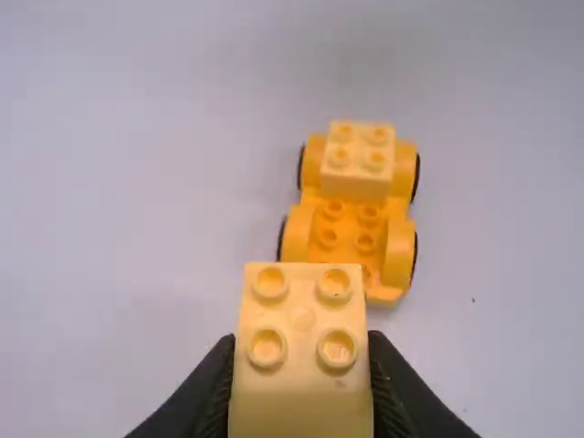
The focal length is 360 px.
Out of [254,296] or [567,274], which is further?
[567,274]

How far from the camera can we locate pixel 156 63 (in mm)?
292

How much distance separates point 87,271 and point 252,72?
0.180 m

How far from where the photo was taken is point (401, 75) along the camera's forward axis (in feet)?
0.853

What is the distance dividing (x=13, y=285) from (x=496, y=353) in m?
0.234

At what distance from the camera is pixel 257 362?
8.2cm

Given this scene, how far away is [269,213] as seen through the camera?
199mm

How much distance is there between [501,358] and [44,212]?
249 millimetres

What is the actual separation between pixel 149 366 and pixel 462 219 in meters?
0.168

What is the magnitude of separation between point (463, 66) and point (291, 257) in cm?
21.0

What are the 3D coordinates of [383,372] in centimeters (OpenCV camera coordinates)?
(1.8, 3.0, 7.0)

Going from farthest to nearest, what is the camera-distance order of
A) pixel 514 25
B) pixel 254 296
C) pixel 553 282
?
pixel 514 25
pixel 553 282
pixel 254 296

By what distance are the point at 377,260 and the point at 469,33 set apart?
235 mm

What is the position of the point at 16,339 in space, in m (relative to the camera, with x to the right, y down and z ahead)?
(-0.129, 0.056, 0.170)

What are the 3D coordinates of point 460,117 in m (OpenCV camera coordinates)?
(0.109, -0.066, 0.231)

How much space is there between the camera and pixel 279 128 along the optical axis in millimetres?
237

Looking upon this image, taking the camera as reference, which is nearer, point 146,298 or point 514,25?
point 146,298

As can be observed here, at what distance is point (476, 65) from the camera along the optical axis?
0.855 ft

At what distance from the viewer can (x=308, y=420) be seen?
3.09 inches

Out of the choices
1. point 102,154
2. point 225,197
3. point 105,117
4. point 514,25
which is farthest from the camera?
point 514,25

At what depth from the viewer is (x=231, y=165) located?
0.222 meters

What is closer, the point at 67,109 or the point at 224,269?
the point at 224,269

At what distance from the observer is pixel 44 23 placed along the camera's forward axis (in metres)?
0.343
